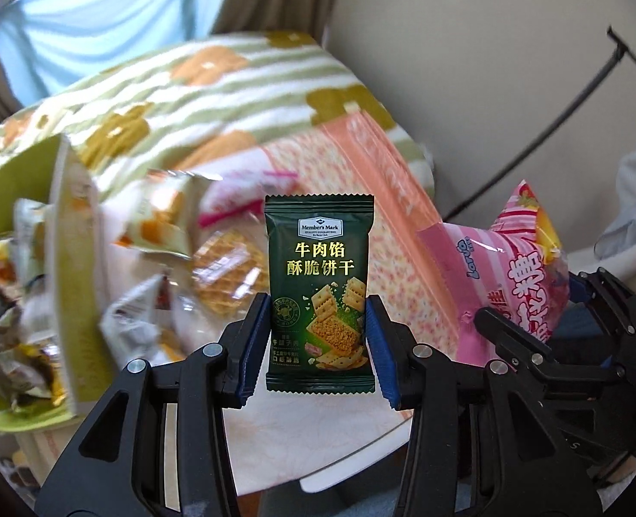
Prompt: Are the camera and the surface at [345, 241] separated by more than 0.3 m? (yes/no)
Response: No

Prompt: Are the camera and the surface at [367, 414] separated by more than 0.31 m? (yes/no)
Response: No

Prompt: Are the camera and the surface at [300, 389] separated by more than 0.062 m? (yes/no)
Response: Yes

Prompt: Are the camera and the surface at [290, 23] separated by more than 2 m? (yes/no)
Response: No

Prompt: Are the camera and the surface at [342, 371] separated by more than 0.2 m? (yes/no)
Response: No

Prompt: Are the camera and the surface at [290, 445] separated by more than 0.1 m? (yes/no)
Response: Yes

